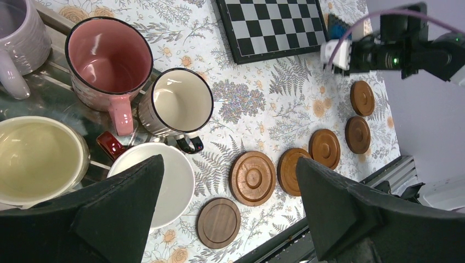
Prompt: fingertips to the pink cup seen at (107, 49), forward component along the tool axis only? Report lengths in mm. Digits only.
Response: 210

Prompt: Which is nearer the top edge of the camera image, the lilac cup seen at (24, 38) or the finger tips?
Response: the lilac cup seen at (24, 38)

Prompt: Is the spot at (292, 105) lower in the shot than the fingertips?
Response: no

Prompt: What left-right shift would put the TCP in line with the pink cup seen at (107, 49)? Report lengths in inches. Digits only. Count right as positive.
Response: -6.7

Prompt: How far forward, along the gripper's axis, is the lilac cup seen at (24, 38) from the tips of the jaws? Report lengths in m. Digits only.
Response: 0.159

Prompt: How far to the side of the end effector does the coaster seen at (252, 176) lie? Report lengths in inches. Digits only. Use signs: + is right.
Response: 1.6

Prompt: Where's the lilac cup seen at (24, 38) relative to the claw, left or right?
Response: left

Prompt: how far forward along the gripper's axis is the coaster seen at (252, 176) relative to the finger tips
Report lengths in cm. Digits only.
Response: 15.7

